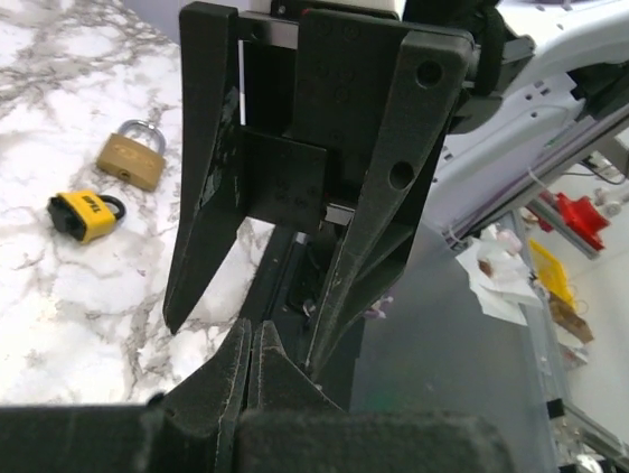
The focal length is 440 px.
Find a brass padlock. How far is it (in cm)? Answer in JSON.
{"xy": [128, 159], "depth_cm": 47.9}
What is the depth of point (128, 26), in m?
0.641
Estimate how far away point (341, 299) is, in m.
0.157
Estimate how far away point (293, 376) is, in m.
0.095
